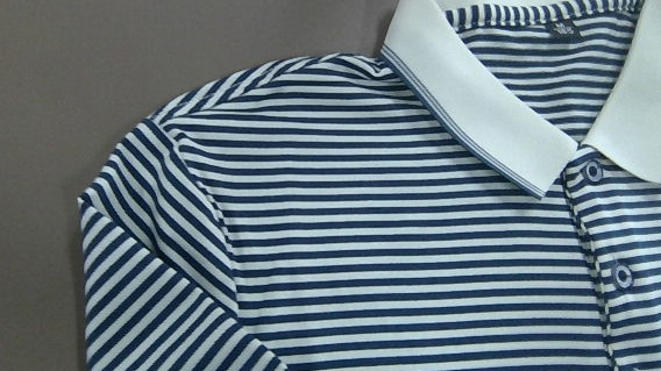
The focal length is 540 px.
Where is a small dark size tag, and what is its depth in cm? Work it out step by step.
Location: (563, 29)
Opposite edges: (549, 32), (578, 28)
Size in the image = sqrt((578 - 549)^2 + (32 - 28)^2) = 29 px
Real size ≈ 1.6 cm
Distance = focal length * real size / size in the image = 540 * 1.6 / 29 = 29.8 cm
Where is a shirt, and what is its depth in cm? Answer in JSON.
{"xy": [406, 237], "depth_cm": 23.9}
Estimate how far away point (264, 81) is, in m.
0.25
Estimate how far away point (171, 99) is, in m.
0.24
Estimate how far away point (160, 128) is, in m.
0.23
